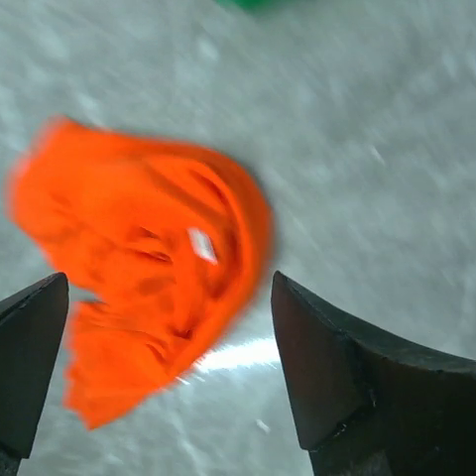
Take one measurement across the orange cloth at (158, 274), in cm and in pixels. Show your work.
Real size ≈ 25.0 cm
Edge pixels: (118, 133), (185, 370)
Size in the image = √((185 − 118)² + (370 − 133)²) = 246 px
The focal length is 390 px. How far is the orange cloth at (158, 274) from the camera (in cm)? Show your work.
Distance = focal length × real size ÷ size in the image = 390 × 25.0 ÷ 246 = 39.6 cm
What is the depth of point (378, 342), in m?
0.083
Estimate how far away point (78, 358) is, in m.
0.444
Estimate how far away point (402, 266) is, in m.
0.313
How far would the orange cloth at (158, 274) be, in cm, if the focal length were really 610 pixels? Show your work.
Distance = focal length × real size ÷ size in the image = 610 × 25.0 ÷ 246 = 62.0 cm
